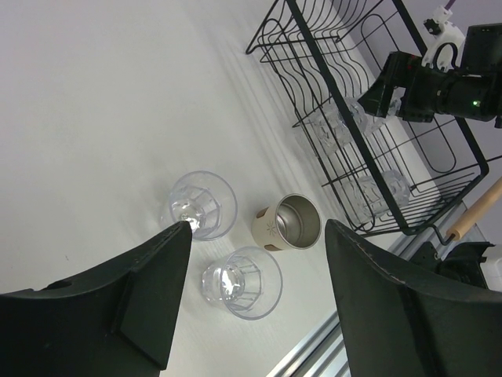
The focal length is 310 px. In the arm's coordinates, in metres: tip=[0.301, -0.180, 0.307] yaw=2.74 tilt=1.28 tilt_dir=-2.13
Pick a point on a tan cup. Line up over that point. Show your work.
Tan cup: pixel (288, 224)
Where the gripper would land: (154, 277)
Offset right in the image ≈ 0.189 m
Offset up in the image ≈ 0.088 m
Image right, in the arm's axes = (cos(yaw), sin(yaw)) = (cos(2.74), sin(2.74)) = (-0.920, 0.391)
Image up, in the arm's axes = (-sin(yaw), cos(yaw)) = (-0.391, -0.920)
Move = offset right × image right + offset up × image up = 0.189 × (-0.920, 0.391) + 0.088 × (-0.391, -0.920) = (-0.208, -0.007) m
New position = tip + move = (0.301, -0.180) + (-0.208, -0.007) = (0.093, -0.187) m
Distance to move = √((-0.208)² + (-0.007)²) = 0.208 m
Already lined up (within 0.02 m)? 0.208 ≥ 0.02, so no
